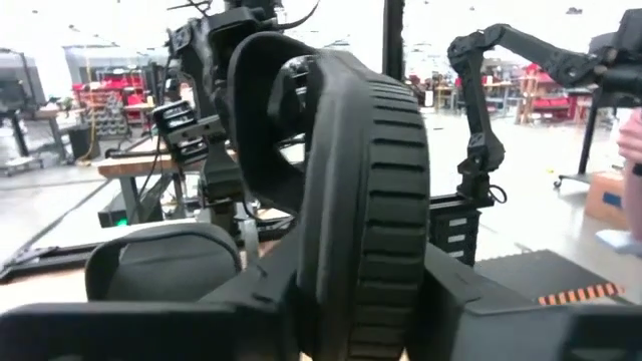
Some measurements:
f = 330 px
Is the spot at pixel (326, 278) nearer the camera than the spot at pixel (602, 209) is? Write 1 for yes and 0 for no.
1
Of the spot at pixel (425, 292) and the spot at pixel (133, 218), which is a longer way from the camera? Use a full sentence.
Between the spot at pixel (425, 292) and the spot at pixel (133, 218), the greater distance from the camera belongs to the spot at pixel (133, 218).
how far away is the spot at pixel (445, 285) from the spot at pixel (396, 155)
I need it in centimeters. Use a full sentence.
The 3D distance between the spot at pixel (396, 155) and the spot at pixel (445, 285) comes to 2.8 cm.
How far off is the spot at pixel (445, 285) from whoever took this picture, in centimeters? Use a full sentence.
Relative to the camera, the spot at pixel (445, 285) sits at a depth of 6.5 cm.
